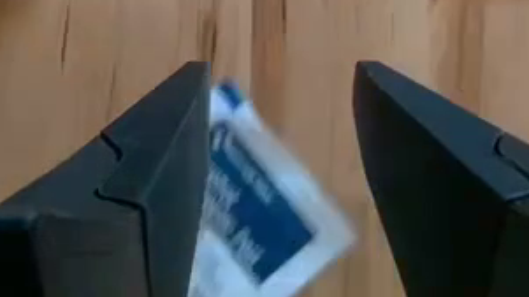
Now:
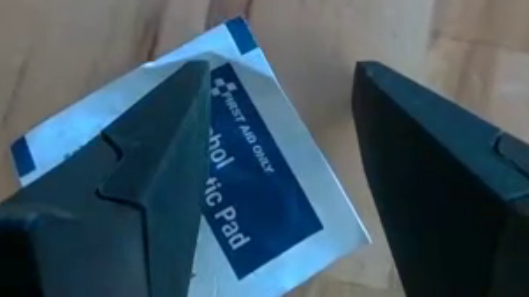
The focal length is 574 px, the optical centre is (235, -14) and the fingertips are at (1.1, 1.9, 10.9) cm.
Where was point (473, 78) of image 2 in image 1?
[469, 28]
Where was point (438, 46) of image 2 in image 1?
[437, 7]
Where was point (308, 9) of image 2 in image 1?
out of view
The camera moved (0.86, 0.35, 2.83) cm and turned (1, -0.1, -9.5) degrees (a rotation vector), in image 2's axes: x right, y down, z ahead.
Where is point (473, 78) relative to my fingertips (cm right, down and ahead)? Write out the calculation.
Same point in image 1: (469, 28)
Lens distortion: small
Corrected for the turn = (469, 28) rotated by (-1, 0.1, 9.5) degrees = (460, 76)
Shift in x = 460 - 473 = -13 px
Pixels from centre = 460 - 235 = 225 px
Depth = (focal length · move right - pixels from centre · move ahead) / shift = (574 · 0.86 - 225 · 2.83) / (-13) = (493.64 - 636.75) / (-13) = -143.11 / (-13) = 11.0 cm
Right of the camera = (x - centre x) · depth / focal length = (473 - 235) · 11.0 / 574 = 4.6 cm
Down from the camera = (y - centre y) · depth / focal length = (78 - (-14)) · 11.0 / 574 = 1.8 cm
From the fingertips = (right, down, depth) - fingertips = (4.6, 1.8, 11.0) - (1.1, 1.9, 10.9) = (3.5, -0.1, 0.1) cm
Between the fingers? maybe
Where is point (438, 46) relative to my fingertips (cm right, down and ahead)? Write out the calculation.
Same point in image 1: (437, 7)
Lens distortion: small
Corrected for the turn = (437, 7) rotated by (-1, 0.1, 9.5) degrees = (431, 50)
Shift in x = 431 - 438 = -7 px, too small to triangulate
Depth by eye ≈ 11.5 cm
Right of the camera = (x - centre x) · depth / focal length = (438 - 235) · 11.5 / 574 = 4.1 cm
Down from the camera = (y - centre y) · depth / focal length = (46 - (-14)) · 11.5 / 574 = 1.2 cm
From the fingertips = (right, down, depth) - fingertips = (4.1, 1.2, 11.5) - (1.1, 1.9, 10.9) = (3.0, -0.7, 0.6) cm
Between the fingers? maybe
